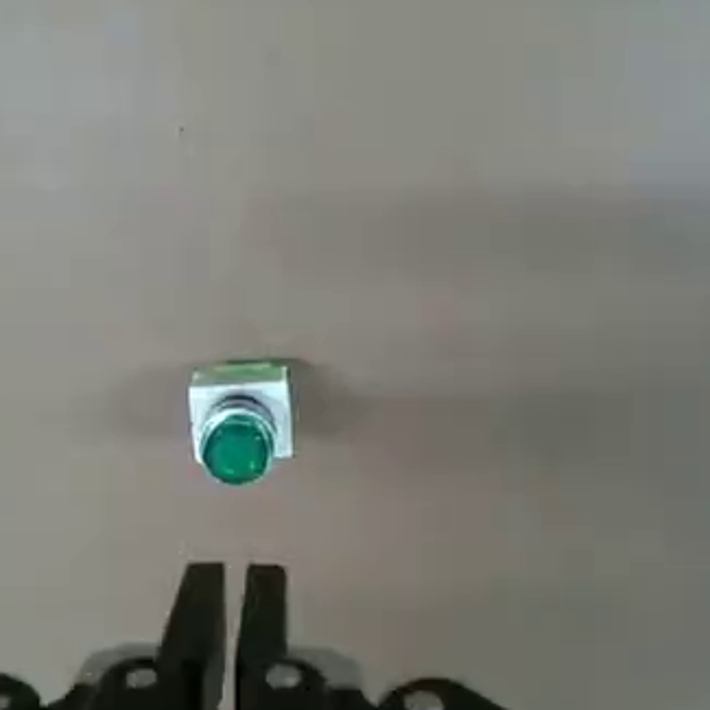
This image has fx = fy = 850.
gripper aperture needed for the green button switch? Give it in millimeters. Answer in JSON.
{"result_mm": 24}

